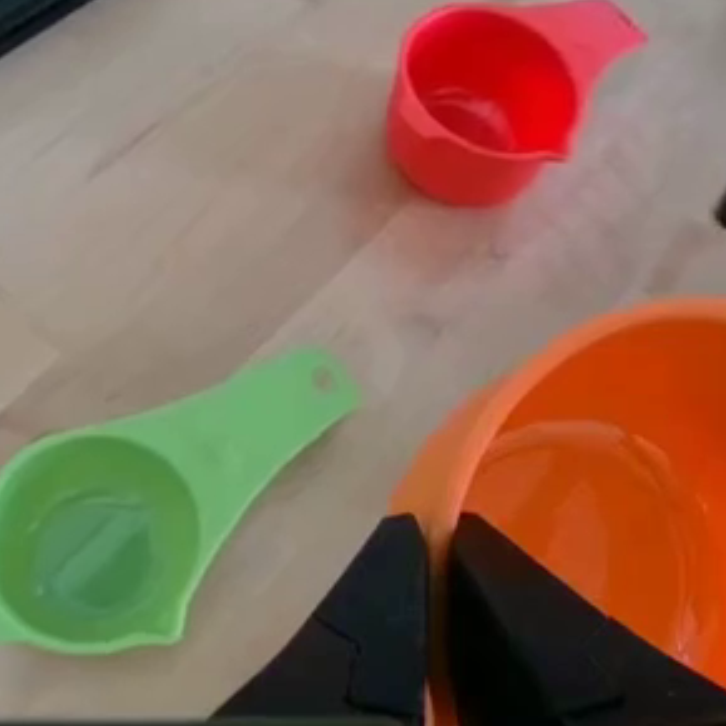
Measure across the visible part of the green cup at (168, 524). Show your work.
True size ≈ 5.6 cm
Opposite edges: (131, 416), (193, 594)
Apparent size = √((193 − 131)² + (594 − 416)²) = 188 px
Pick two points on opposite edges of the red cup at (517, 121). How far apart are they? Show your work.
True size ≈ 7.3 cm
Opposite edges: (511, 5), (521, 188)
Apparent size = √((521 − 511)² + (188 − 5)²) = 183 px
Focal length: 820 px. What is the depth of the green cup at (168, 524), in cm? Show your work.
Depth = focal length × true size ÷ apparent size = 820 × 5.6 ÷ 188 = 24.4 cm
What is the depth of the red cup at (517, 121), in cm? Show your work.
Depth = focal length × true size ÷ apparent size = 820 × 7.3 ÷ 183 = 32.7 cm
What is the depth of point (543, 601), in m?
0.076
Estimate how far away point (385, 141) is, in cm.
34.2
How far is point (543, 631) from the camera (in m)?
0.069
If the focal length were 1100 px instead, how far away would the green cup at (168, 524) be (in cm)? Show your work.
Depth = focal length × true size ÷ apparent size = 1100 × 5.6 ÷ 188 = 32.8 cm
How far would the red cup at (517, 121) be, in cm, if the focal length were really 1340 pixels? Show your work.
Depth = focal length × true size ÷ apparent size = 1340 × 7.3 ÷ 183 = 53.5 cm
